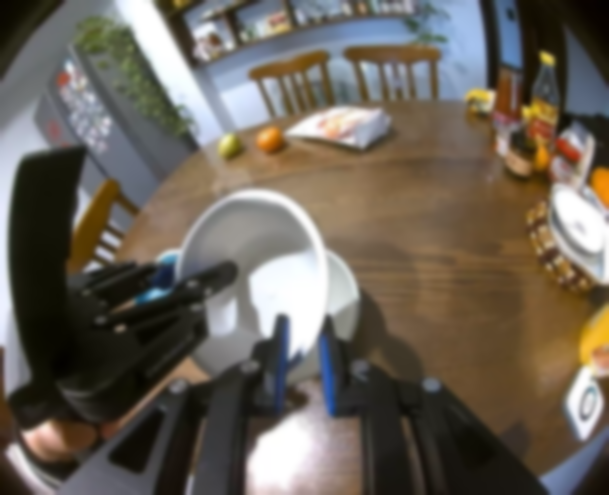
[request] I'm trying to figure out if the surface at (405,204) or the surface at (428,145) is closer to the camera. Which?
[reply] the surface at (405,204)
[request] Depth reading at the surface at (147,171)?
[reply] 42.1 in
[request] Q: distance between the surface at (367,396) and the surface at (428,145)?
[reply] 17.9 in
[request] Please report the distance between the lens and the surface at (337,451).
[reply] 6.5 in
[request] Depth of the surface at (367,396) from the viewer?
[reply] 2.6 in
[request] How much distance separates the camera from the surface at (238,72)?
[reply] 42.3 in
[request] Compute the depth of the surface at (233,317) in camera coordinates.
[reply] 6.9 in
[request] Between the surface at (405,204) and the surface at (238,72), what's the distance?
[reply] 56.7 in
